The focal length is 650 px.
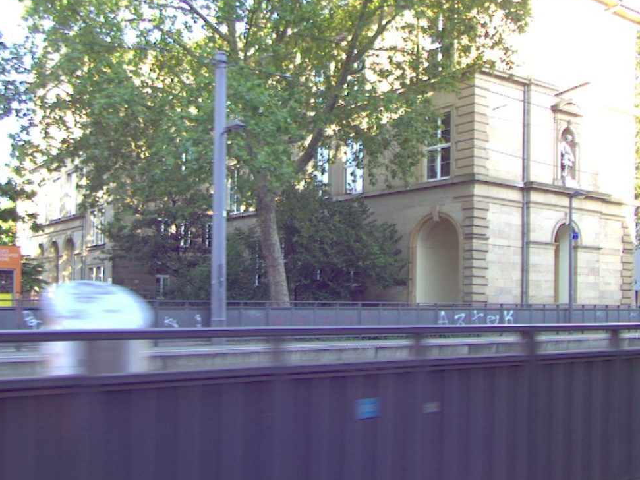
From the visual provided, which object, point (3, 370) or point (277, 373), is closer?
point (3, 370)

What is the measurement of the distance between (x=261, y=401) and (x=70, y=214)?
38.3 meters

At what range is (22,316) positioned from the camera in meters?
11.6

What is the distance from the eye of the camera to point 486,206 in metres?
29.7

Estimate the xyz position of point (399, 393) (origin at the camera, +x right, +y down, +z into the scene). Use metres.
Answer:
(1.11, 2.11, 9.36)

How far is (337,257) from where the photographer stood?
28315mm

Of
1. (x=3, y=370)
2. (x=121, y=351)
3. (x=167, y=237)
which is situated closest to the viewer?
(x=121, y=351)

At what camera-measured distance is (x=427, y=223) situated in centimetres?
3204

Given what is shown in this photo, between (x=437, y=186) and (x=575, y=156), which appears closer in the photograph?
(x=437, y=186)

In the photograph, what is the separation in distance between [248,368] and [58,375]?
3377mm

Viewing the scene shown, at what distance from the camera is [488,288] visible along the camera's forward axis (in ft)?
96.9

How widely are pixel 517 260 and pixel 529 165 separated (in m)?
4.19

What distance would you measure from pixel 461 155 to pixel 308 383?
2131cm

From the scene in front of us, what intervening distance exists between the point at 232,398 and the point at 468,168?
22.8 meters

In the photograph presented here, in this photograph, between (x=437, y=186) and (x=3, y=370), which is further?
(x=437, y=186)

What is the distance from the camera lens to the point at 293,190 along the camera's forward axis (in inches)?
1065

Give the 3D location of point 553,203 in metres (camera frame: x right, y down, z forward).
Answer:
(10.72, -1.57, 32.21)

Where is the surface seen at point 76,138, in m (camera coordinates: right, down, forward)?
(-8.09, -3.27, 21.00)

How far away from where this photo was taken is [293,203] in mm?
26355

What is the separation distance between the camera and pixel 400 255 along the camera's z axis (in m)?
29.7

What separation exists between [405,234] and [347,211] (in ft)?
9.74

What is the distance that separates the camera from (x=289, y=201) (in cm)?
2752

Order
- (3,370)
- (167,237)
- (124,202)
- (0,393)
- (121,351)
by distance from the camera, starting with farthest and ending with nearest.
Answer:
(167,237) > (124,202) > (3,370) > (0,393) > (121,351)
